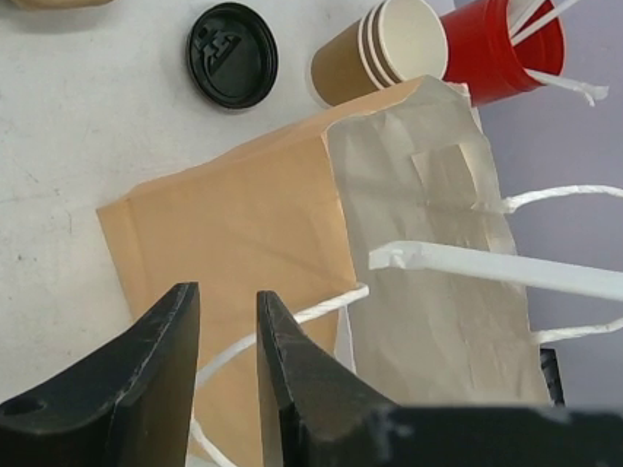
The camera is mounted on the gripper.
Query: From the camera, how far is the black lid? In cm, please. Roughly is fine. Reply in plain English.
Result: I'd say 52 cm.
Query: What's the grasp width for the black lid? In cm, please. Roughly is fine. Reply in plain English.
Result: It's about 9 cm across.
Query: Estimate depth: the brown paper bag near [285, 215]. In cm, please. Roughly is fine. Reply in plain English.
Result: I'd say 26 cm.
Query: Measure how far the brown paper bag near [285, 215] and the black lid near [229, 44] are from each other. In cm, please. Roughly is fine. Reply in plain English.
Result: That's roughly 31 cm.
